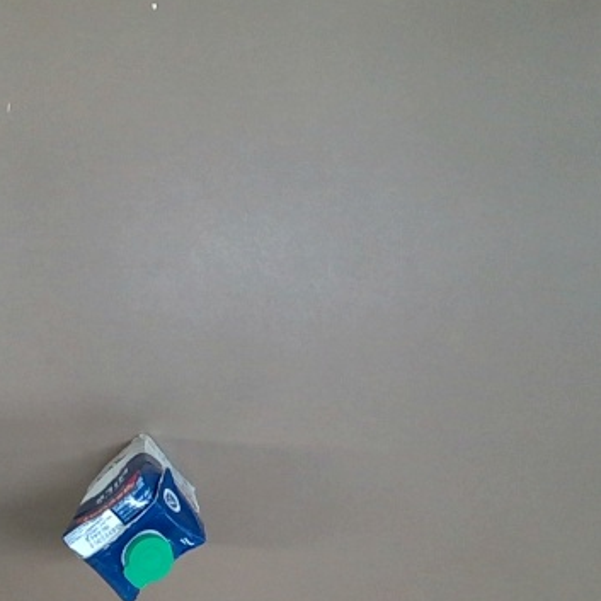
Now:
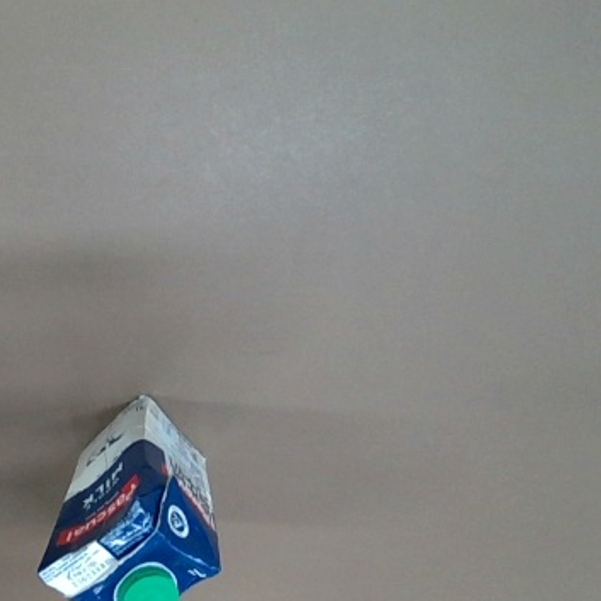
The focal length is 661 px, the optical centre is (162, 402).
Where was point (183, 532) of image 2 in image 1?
[176, 508]
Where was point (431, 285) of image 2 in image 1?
[371, 341]
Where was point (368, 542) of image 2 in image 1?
[336, 562]
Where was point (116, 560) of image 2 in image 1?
[124, 525]
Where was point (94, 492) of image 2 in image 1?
[104, 493]
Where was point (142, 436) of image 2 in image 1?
[142, 451]
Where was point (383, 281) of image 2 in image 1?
[333, 339]
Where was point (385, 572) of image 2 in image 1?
[353, 591]
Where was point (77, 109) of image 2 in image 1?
[92, 210]
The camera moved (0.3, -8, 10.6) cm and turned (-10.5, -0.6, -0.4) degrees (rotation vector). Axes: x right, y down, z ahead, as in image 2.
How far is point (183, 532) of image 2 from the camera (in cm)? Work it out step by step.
In image 1: (176, 508)
Lens distortion: small
Corrected for the turn = (176, 508) rotated by (10.5, 0.6, 0.4) degrees = (182, 386)
Shift in y = 386 - 532 = -146 px
Pixels from centre = 386 - 402 = -16 px
Depth = (focal length · move down - pixels from centre · move ahead) / shift = (661 · (-8) - (-16) · 10.6) / (-146) = (-5288 - (-169.6)) / (-146) = -5118.4 / (-146) = 35.1 cm
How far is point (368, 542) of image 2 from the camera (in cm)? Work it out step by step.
In image 1: (336, 562)
Lens distortion: small
Corrected for the turn = (336, 562) rotated by (10.5, 0.6, 0.4) degrees = (338, 439)
Shift in y = 439 - 542 = -103 px
Pixels from centre = 439 - 402 = 37 px
Depth = (focal length · move down - pixels from centre · move ahead) / shift = (661 · (-8) - 37 · 10.6) / (-103) = (-5288 - 392.2) / (-103) = -5680.2 / (-103) = 55.1 cm
